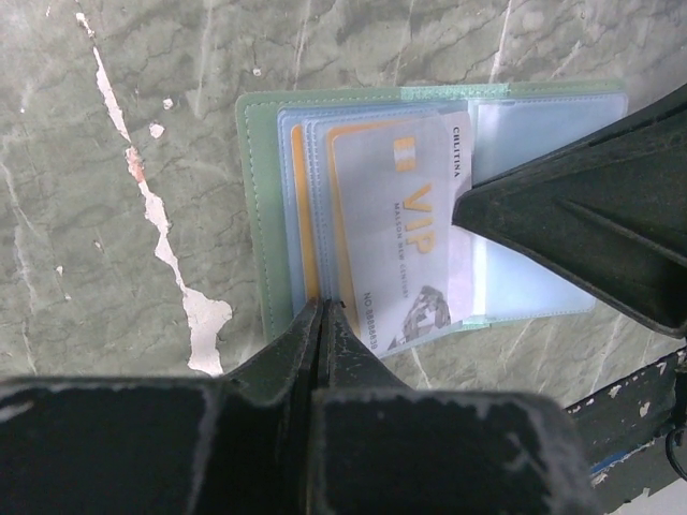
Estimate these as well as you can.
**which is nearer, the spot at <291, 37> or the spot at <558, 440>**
spot at <558, 440>

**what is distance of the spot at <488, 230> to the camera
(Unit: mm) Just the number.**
155

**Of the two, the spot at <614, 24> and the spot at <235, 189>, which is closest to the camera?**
spot at <235, 189>

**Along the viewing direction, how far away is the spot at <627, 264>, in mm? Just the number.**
137

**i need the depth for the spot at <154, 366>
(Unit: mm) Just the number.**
149

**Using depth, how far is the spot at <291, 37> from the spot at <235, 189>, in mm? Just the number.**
51

